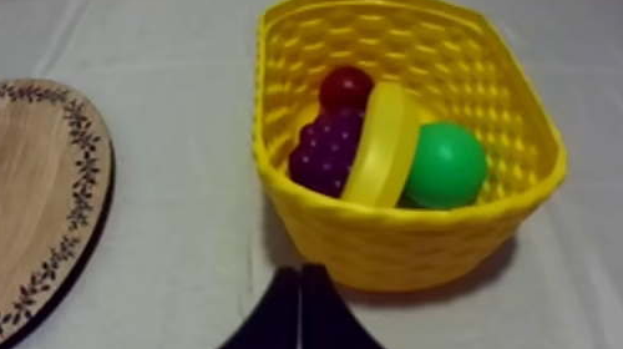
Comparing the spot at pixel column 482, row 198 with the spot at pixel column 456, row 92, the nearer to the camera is the spot at pixel column 482, row 198.
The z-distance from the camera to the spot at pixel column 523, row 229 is 34.5 centimeters.
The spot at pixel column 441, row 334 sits 29.0 centimeters from the camera.
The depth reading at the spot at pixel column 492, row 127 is 34.3 centimeters.
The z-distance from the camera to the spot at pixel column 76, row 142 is 37.6 centimeters.
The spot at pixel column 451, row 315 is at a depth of 29.8 centimeters.
